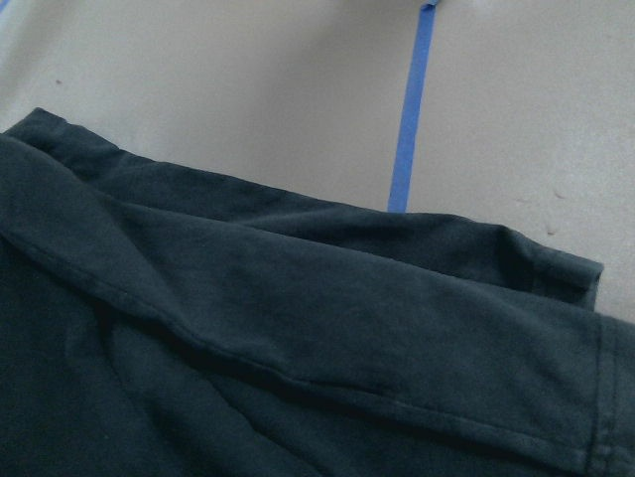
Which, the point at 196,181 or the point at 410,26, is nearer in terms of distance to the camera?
the point at 196,181

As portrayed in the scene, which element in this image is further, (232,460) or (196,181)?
(196,181)

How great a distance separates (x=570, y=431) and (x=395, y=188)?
5.35 inches

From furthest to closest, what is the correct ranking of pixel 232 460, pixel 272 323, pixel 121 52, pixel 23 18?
1. pixel 23 18
2. pixel 121 52
3. pixel 272 323
4. pixel 232 460

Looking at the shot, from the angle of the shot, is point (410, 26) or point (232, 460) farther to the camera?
point (410, 26)

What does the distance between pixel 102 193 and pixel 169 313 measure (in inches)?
4.32

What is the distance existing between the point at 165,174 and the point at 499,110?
19.9 cm

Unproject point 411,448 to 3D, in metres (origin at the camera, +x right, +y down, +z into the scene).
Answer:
(0.037, 0.085, 0.185)

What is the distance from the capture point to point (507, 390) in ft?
0.615

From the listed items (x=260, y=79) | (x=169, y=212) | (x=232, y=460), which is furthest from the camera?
(x=260, y=79)

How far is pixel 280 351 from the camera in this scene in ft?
0.670

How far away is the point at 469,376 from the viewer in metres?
0.191

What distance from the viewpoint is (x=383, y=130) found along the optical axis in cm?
26.7

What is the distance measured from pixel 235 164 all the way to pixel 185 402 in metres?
0.142

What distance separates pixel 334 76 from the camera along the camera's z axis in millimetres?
294

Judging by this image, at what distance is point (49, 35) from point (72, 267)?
264mm

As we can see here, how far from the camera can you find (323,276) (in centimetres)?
21.6

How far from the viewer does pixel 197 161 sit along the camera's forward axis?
0.946 feet

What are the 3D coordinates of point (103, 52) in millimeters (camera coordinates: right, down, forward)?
(-168, -145, 359)

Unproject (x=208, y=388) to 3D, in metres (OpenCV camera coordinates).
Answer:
(-0.050, 0.068, 0.207)

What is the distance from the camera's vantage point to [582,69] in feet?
0.841

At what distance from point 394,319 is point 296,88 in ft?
0.558

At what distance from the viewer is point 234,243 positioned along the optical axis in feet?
0.776
